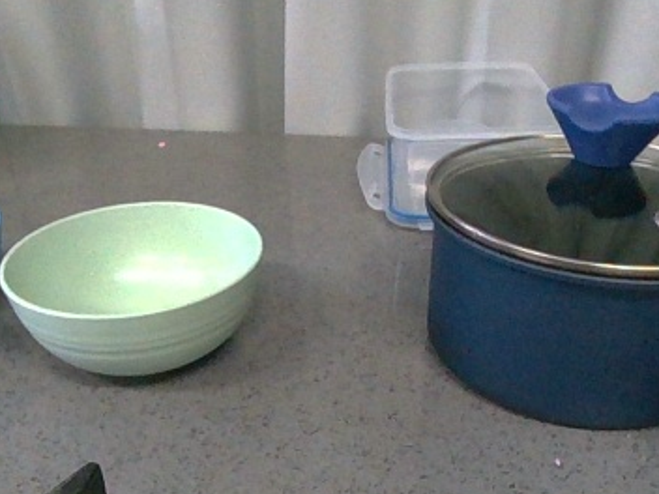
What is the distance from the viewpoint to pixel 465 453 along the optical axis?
322mm

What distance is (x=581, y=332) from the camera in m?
0.310

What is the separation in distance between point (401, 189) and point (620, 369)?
0.854 feet

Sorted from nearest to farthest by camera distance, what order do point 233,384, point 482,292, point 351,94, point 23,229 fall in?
1. point 482,292
2. point 233,384
3. point 23,229
4. point 351,94

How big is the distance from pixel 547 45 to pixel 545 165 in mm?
336

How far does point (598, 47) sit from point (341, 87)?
0.240 metres

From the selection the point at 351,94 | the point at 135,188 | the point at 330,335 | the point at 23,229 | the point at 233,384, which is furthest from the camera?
the point at 351,94

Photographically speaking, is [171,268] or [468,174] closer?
[468,174]

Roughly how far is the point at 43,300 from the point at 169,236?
3.36 inches

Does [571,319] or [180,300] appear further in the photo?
[180,300]

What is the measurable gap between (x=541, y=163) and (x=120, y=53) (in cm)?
50.2

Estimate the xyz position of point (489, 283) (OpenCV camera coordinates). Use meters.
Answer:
(0.070, 0.016, 0.326)

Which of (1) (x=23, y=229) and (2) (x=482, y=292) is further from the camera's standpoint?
(1) (x=23, y=229)

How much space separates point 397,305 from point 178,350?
143mm

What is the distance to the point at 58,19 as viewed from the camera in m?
0.734

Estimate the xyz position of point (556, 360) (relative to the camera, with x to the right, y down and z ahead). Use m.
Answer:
(0.099, 0.050, 0.321)

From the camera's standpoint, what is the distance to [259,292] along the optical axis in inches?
18.02

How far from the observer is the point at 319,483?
30.6 centimetres

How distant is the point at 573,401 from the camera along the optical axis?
328 millimetres

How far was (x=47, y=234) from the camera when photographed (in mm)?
408

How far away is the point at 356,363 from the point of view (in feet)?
1.267

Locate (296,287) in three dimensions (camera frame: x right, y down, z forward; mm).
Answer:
(-20, 26, 465)

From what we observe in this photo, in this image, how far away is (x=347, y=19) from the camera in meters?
0.704
